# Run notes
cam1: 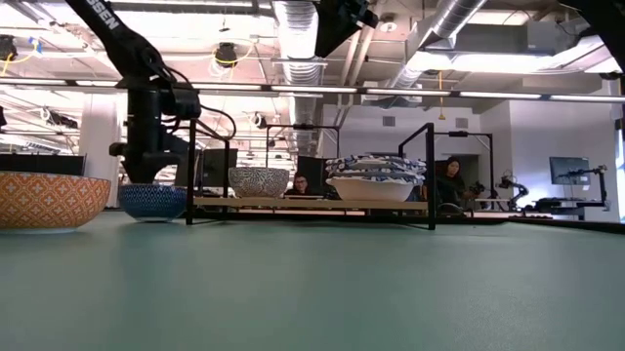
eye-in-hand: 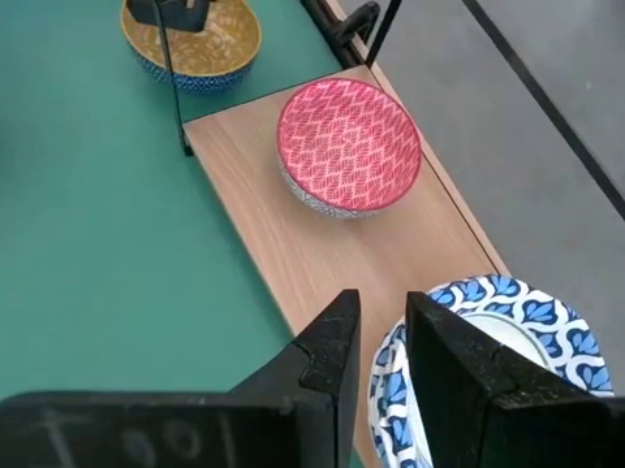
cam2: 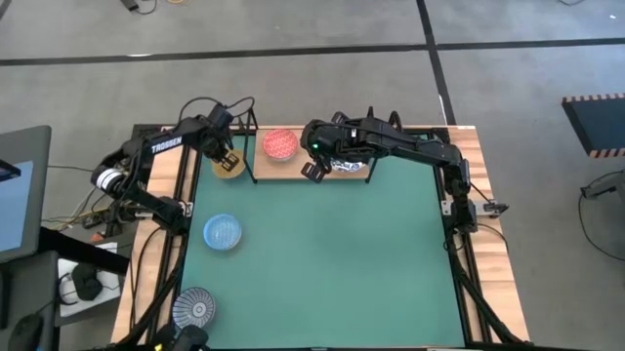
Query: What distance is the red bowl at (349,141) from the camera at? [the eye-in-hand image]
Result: 0.380 metres
